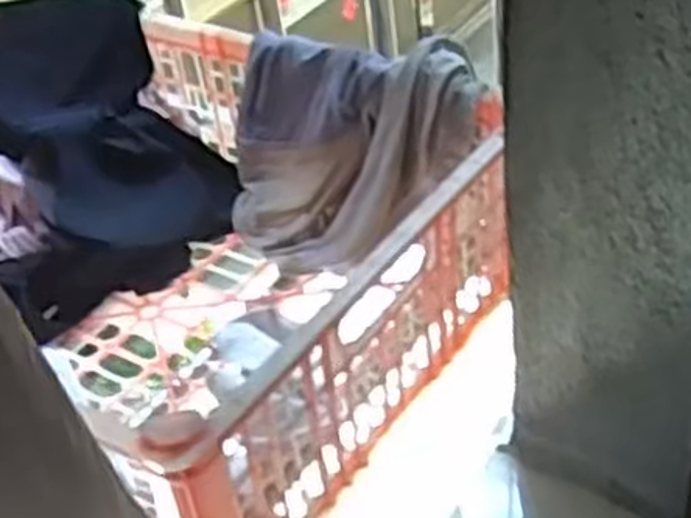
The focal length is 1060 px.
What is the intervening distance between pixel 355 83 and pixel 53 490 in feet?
1.628

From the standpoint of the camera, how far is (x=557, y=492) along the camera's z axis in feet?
1.935

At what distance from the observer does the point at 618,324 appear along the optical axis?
1.674 ft

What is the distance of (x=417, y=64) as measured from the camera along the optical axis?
0.728 metres

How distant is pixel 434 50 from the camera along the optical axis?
0.727 m

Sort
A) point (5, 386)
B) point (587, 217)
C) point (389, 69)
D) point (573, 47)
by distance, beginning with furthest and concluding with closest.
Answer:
point (389, 69) → point (587, 217) → point (573, 47) → point (5, 386)

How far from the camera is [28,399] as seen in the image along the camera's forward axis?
0.964ft

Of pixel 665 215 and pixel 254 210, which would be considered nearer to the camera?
pixel 665 215

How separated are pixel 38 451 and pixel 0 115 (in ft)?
1.926

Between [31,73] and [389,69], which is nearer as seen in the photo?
[389,69]

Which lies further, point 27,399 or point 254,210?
point 254,210

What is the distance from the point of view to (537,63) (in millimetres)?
454

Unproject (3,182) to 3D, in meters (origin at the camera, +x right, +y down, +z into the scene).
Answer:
(-0.261, -0.059, 0.826)

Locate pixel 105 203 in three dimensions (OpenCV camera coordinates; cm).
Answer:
(-18.5, -4.3, 82.7)

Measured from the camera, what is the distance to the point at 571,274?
514 mm

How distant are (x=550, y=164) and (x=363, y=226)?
299 millimetres

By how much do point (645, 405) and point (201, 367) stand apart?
0.323 m

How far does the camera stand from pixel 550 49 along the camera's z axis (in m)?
0.445

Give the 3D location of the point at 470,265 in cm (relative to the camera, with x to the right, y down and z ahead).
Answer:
(8.6, 0.4, 72.1)

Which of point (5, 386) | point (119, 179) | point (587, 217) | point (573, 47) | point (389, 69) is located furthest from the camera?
point (119, 179)

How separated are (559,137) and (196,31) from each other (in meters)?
0.442

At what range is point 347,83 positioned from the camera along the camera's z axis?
75.7 centimetres

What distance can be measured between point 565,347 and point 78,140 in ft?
1.469
